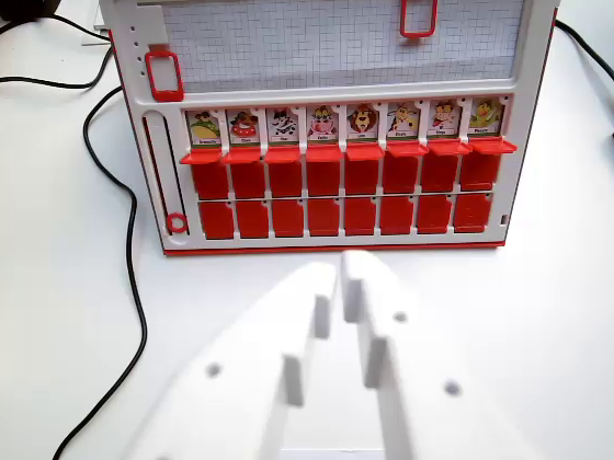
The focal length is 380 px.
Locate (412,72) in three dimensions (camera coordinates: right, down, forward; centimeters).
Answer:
(7.5, -11.2, 27.1)

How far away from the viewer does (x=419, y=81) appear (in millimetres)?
274

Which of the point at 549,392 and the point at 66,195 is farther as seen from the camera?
the point at 66,195

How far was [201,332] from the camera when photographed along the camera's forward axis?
1.066 ft

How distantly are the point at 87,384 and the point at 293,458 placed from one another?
176 millimetres

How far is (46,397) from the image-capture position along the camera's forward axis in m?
0.30

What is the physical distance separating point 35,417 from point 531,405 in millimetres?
391

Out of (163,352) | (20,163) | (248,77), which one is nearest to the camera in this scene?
(248,77)

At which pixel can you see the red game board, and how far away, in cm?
[328,116], 29.0 cm

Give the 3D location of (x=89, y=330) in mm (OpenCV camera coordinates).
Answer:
(-187, 86, 324)

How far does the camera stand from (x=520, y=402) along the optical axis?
1.002 feet

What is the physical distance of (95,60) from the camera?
0.41m

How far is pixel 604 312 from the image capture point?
1.088ft

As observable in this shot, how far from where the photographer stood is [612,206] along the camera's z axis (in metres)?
0.37

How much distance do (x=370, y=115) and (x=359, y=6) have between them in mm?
75

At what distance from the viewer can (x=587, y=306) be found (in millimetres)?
333

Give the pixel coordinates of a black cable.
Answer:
(129, 238)

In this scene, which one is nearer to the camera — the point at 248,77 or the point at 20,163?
the point at 248,77

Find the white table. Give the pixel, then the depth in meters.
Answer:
[32,302], 0.331 meters

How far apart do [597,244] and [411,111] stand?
0.22 meters
